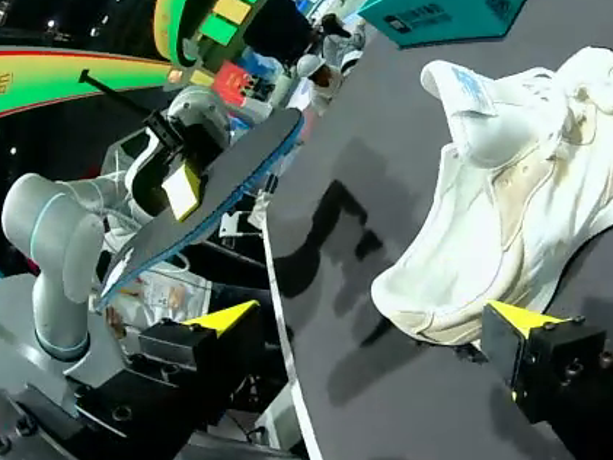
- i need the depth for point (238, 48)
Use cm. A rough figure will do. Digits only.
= 614
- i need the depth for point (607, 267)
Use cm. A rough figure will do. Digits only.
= 14
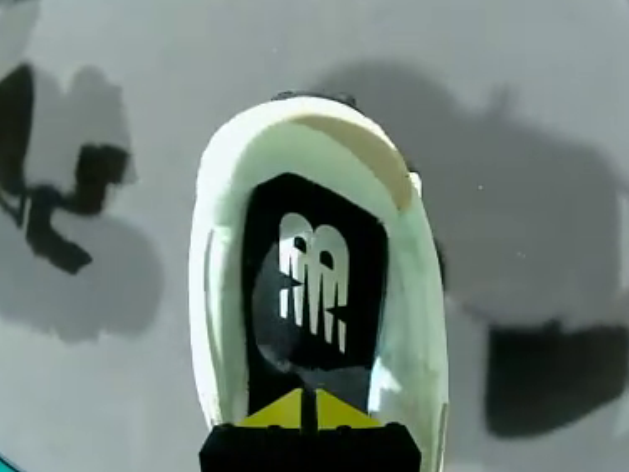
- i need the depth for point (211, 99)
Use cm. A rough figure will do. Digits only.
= 19
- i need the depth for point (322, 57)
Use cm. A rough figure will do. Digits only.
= 18
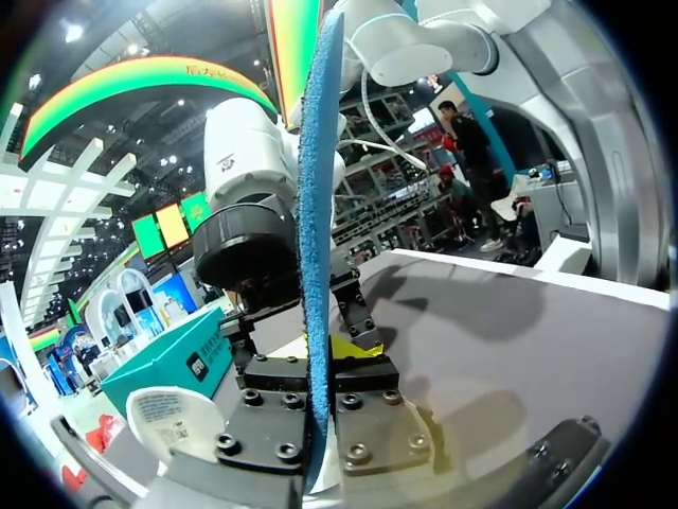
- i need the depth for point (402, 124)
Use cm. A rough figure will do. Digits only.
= 234
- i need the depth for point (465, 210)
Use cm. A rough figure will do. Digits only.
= 256
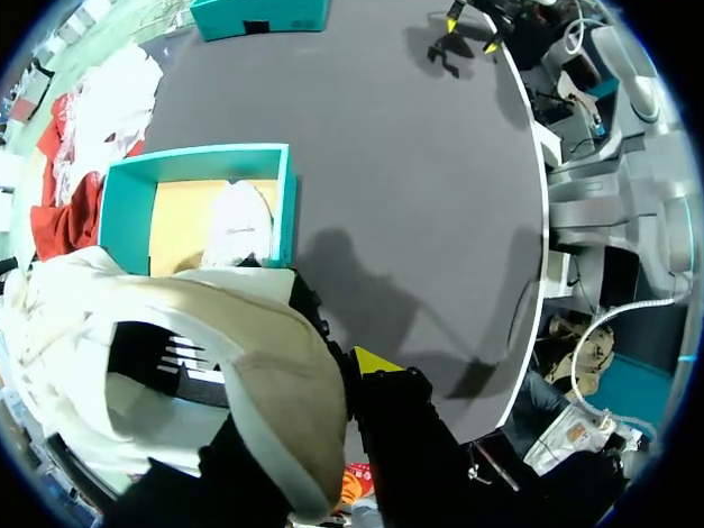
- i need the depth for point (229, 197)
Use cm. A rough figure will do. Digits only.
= 29
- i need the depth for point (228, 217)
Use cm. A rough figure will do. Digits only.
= 29
